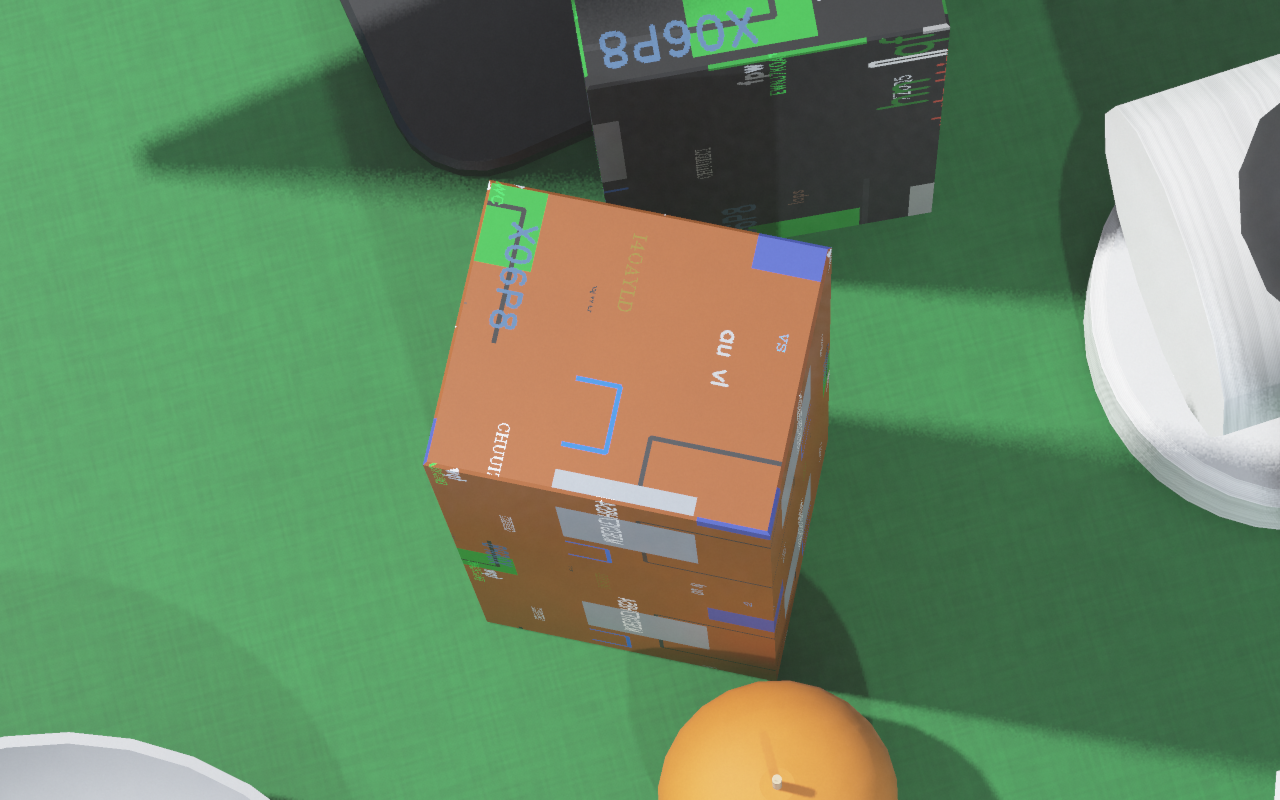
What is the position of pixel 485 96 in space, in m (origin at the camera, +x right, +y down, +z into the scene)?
(-0.043, -0.085, 1.173)

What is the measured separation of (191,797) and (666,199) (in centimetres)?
20.2

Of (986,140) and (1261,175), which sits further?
(986,140)

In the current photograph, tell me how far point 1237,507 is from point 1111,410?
0.044 meters

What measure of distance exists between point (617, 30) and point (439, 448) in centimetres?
12.3

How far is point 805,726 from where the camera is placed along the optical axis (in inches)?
42.62

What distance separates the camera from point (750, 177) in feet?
3.631

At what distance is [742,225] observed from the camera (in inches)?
45.28

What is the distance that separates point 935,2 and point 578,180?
0.189 m

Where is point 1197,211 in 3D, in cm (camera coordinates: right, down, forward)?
(13.4, -4.5, 100.4)

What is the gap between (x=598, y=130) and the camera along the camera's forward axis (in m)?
1.045

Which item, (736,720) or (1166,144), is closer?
(1166,144)

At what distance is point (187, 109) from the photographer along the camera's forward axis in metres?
1.186

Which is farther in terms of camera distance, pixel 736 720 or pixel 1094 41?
pixel 1094 41

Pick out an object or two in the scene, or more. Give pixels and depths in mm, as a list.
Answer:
- box (766, 108): 1051 mm

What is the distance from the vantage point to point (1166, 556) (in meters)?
1.145

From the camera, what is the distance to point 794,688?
1.096 m

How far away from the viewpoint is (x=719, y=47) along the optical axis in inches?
39.88
